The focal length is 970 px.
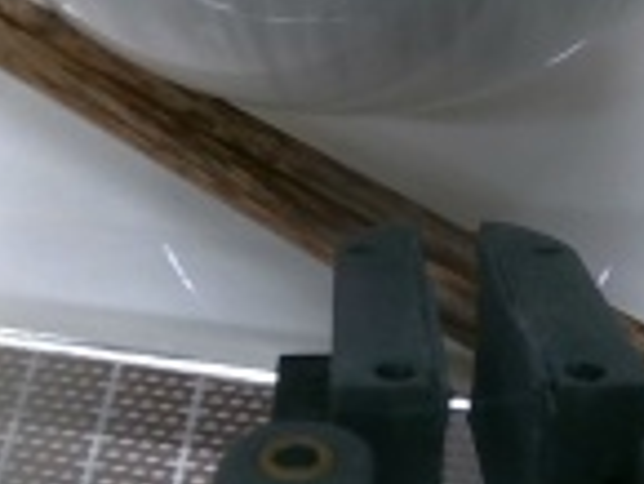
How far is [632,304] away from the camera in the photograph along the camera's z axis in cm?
13.3

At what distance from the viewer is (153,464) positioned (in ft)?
0.439

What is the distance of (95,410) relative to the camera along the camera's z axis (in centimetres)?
13.8

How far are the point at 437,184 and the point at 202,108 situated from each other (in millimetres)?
37

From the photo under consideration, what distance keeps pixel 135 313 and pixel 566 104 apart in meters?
0.073

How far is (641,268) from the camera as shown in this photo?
0.135 metres

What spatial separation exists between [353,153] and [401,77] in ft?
0.143

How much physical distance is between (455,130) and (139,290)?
54mm

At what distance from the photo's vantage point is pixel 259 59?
0.335ft

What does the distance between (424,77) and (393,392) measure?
4.5 centimetres

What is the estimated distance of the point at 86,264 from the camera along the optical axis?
0.147 metres

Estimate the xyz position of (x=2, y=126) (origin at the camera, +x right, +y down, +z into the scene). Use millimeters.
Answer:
(-52, -19, 160)

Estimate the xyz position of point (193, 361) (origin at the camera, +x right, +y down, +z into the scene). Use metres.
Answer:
(-0.018, 0.017, 0.138)

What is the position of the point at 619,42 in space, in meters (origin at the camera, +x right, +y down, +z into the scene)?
(0.048, -0.032, 0.152)

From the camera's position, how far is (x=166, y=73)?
0.375 feet

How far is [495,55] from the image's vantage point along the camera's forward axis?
0.342 feet

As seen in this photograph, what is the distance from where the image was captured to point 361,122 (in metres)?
0.151
